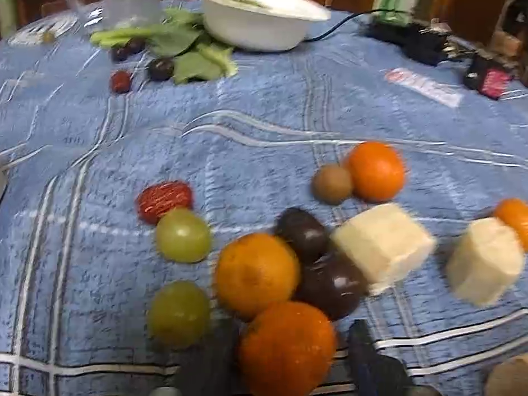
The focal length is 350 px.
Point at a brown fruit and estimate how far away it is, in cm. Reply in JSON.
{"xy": [330, 184], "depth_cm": 18.0}
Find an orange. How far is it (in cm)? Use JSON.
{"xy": [287, 351], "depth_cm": 10.2}
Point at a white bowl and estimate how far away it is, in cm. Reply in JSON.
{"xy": [278, 27], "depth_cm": 29.1}
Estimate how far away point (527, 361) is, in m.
0.111
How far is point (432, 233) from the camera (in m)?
0.185
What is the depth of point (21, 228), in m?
0.124
